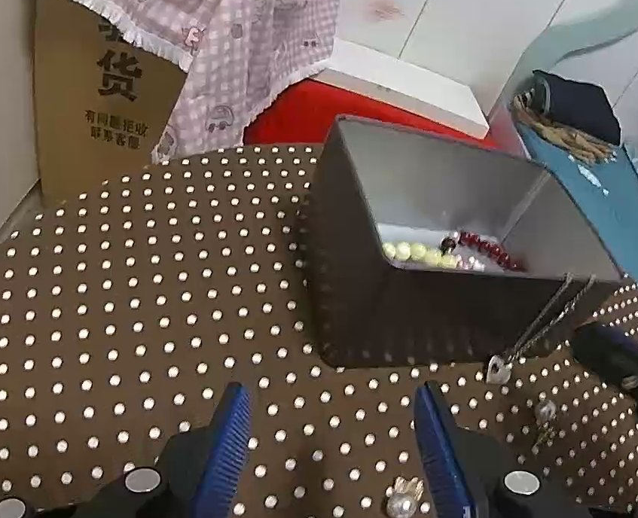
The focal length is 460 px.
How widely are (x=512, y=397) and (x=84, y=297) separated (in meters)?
0.211

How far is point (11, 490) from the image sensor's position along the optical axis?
0.122 metres

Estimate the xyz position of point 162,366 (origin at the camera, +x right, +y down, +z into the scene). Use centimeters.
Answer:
(-6.3, 4.3, 17.7)

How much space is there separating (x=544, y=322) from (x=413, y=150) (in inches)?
4.26

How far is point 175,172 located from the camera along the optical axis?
25.6 cm

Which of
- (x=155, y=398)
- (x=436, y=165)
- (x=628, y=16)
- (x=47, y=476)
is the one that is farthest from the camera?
(x=628, y=16)

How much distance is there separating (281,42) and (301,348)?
3.234 feet

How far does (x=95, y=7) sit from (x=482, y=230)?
75.3 centimetres

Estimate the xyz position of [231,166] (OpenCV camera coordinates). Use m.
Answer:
(-0.053, -0.056, 0.274)

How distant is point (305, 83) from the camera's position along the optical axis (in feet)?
3.946

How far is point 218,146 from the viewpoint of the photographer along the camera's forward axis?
30.90 inches

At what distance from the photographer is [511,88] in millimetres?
1428

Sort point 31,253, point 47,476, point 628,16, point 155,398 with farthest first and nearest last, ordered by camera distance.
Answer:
point 628,16, point 31,253, point 155,398, point 47,476

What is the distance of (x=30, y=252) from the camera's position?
19.0 cm

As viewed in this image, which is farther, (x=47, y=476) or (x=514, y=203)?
(x=514, y=203)

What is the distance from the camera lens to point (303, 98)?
121.8 cm

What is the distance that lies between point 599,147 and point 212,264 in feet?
4.795

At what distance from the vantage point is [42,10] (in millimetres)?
711

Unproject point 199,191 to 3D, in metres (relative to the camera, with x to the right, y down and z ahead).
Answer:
(-0.066, -0.038, 0.252)

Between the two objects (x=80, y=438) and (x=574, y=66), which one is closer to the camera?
(x=80, y=438)

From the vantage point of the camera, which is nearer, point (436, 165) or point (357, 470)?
point (357, 470)

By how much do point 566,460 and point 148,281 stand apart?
0.733 ft

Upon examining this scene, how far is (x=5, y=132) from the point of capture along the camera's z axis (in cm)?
81.2
